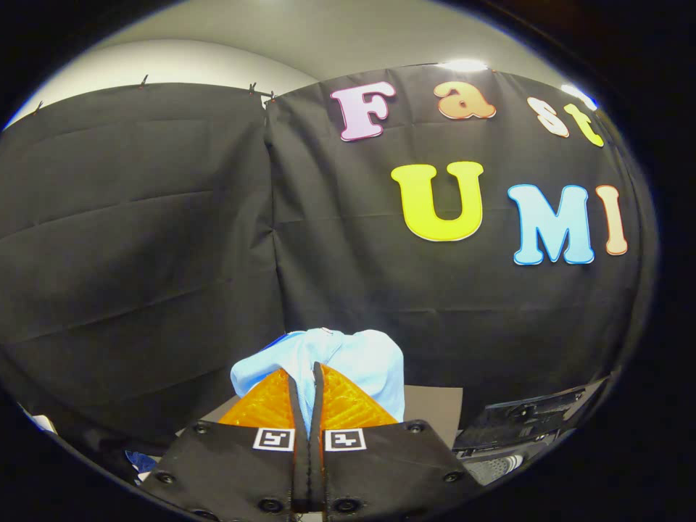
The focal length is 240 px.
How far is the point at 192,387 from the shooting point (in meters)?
0.595

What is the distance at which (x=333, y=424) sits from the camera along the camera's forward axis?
7.1cm

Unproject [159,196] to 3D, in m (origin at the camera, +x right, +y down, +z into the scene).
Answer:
(-0.559, -0.241, 0.529)

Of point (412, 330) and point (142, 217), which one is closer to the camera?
point (142, 217)

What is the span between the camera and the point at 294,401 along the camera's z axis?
0.285 feet

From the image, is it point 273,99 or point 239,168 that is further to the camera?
point 273,99

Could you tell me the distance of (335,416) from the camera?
0.077 m

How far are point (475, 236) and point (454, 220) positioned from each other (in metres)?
0.099

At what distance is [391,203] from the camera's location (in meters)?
0.816

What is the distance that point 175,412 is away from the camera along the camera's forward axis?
51.5cm

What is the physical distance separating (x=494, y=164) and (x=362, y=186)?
0.514 meters

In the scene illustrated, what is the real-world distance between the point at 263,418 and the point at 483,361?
3.098ft

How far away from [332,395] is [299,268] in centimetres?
79.4

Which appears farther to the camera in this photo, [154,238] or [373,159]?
[373,159]

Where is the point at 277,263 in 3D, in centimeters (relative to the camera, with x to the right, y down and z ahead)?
(-26.2, 1.0, 85.7)

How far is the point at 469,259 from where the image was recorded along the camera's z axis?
75.2 cm

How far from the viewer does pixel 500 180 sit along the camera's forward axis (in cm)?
66.2
